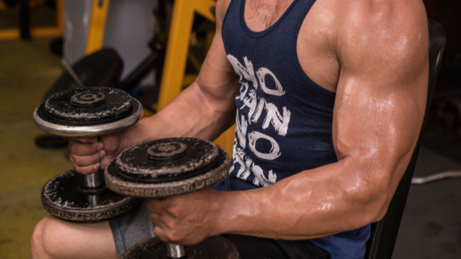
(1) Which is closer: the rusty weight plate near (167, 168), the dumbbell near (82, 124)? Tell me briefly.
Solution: The closer one is the rusty weight plate.
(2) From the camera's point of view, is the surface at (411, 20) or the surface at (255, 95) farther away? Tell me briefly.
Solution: That's the surface at (255, 95).
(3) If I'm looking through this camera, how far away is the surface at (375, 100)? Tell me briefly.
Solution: The depth is 111.5 centimeters.
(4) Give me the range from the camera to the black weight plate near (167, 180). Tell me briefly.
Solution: Estimated at 104.1 centimeters.
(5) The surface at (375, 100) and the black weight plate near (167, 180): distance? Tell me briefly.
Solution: It's about 34.4 centimeters.
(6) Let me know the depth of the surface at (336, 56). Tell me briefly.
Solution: I'd say 117.6 centimeters.
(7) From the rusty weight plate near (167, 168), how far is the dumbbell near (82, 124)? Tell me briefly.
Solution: 28.3 centimeters or so.
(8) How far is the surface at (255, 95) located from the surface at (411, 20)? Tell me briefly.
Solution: Around 34.5 centimeters.
